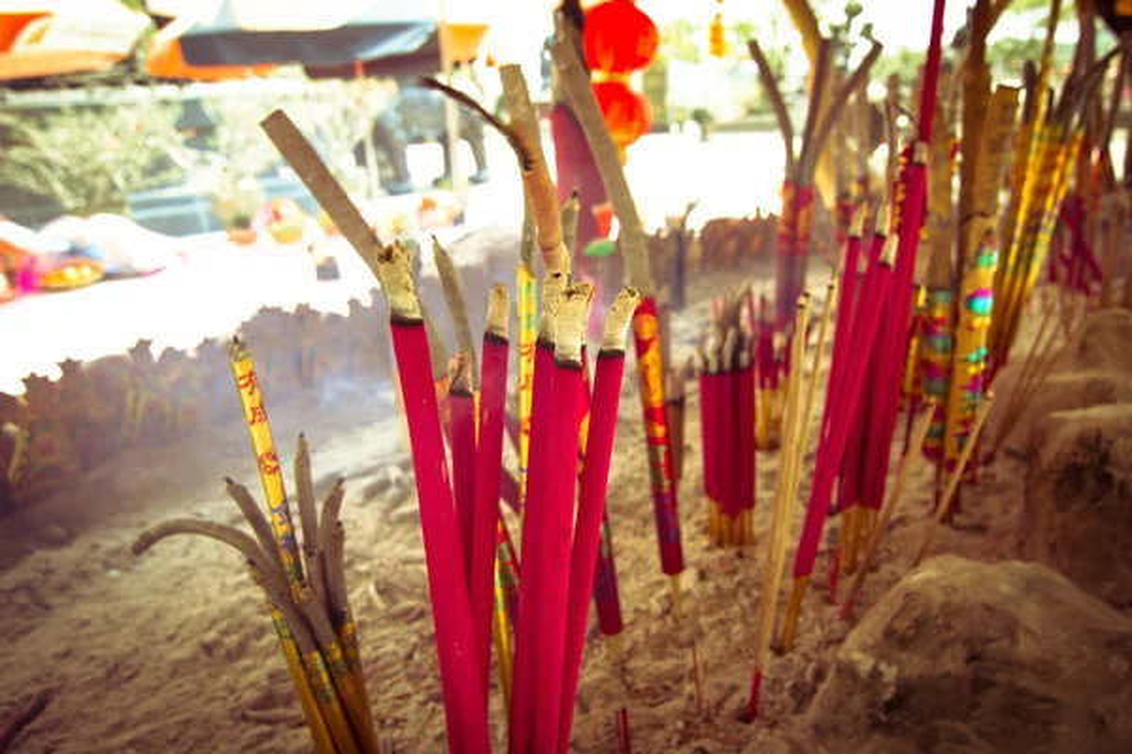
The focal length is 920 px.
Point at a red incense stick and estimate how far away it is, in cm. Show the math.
Pixel: (593, 496)
Edge pixels: (559, 749), (623, 293)
Size in the image = √((623 − 559)² + (749 − 293)²) = 460 px
Physical size ≈ 25.5 cm
Depth = focal length × physical size ÷ size in the image = 920 × 25.5 ÷ 460 = 51.0 cm
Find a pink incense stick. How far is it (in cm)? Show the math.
Pixel: (487, 472)
Edge pixels: (483, 690), (499, 287)
Size in the image = √((499 − 483)² + (690 − 287)²) = 403 px
Physical size ≈ 23.3 cm
Depth = focal length × physical size ÷ size in the image = 920 × 23.3 ÷ 403 = 53.2 cm
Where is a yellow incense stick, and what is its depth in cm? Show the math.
Pixel: (782, 492)
Edge pixels: (759, 670), (804, 296)
Size in the image = √((804 − 759)² + (670 − 296)²) = 377 px
Physical size ≈ 29.4 cm
Depth = focal length × physical size ÷ size in the image = 920 × 29.4 ÷ 377 = 71.7 cm
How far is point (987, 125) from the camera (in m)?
0.922
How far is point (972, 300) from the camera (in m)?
0.917
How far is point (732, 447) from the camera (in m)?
0.948
